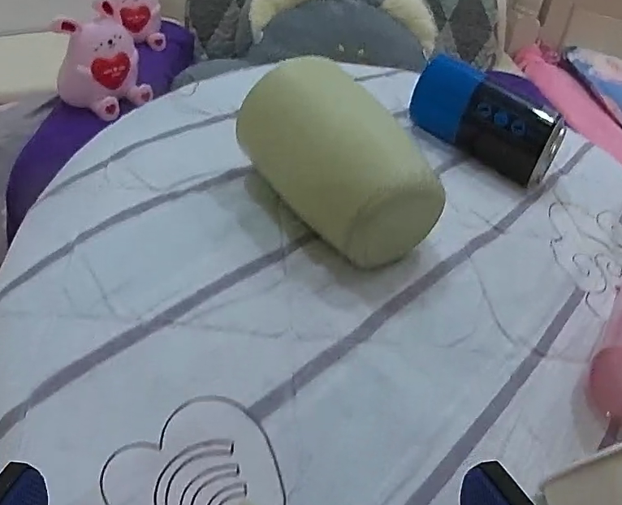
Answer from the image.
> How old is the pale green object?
The photo doesn't show how old it is.
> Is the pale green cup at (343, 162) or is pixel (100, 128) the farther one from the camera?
pixel (100, 128)
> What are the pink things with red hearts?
Pink animal figurines
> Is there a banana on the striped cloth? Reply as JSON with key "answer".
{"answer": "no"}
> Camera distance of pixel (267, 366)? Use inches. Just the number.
8.0
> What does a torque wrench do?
It tightens a bolt or nut to a chosen amount of torque.
